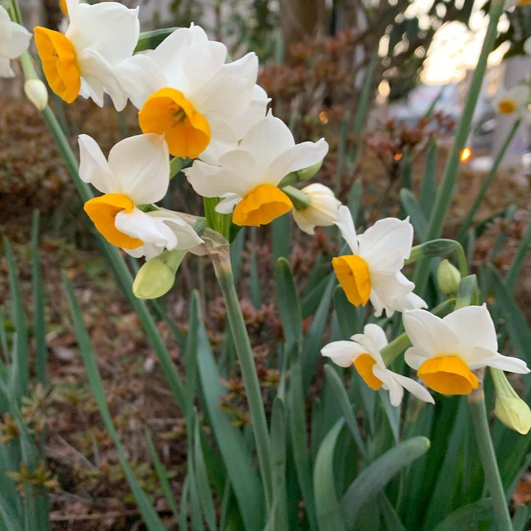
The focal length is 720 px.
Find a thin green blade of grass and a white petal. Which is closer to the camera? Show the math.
Thin green blade of grass: pixel (38, 304), depth ≈ 30.2 cm
White petal: pixel (104, 30), depth ≈ 17.2 cm
Depths: 17.2 < 30.2
Answer: white petal
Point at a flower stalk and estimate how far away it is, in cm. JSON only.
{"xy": [246, 370], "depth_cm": 19.9}
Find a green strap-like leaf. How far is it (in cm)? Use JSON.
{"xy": [380, 476], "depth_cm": 20.9}
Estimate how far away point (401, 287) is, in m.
0.180
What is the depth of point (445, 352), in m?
0.174
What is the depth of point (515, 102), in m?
0.421
